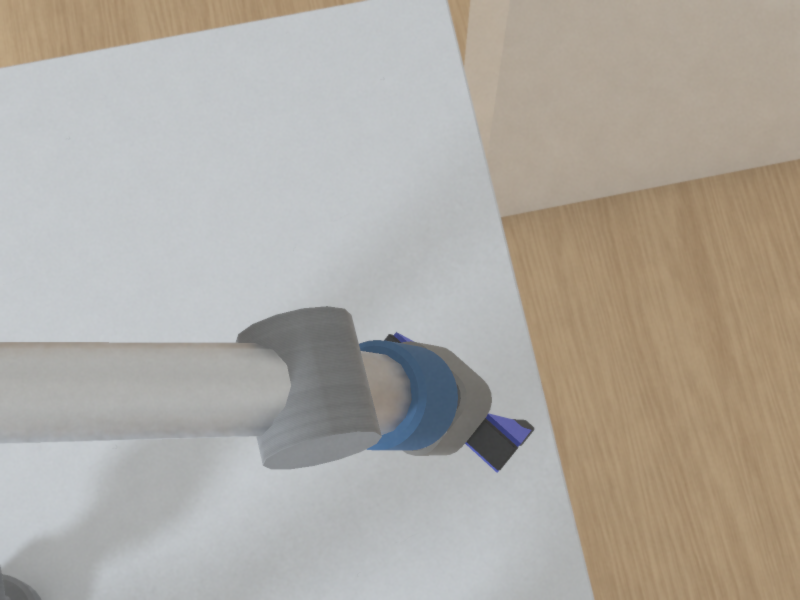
Measured from the camera, the spot at pixel x=293, y=374 is 24.3 inches away.
The picture puts the spot at pixel x=741, y=234 at a depth of 82.1 inches.
From the look of it, the spot at pixel x=437, y=427 is 28.5 inches from the camera.
The nearer to the camera, of the spot at pixel x=681, y=435 and the spot at pixel x=320, y=365, is the spot at pixel x=320, y=365.
When the spot at pixel x=397, y=437 and the spot at pixel x=29, y=458 are compared by distance to the camera, the closer is the spot at pixel x=397, y=437.
From the spot at pixel x=293, y=374 to the spot at pixel x=320, y=365 it is 0.5 inches.
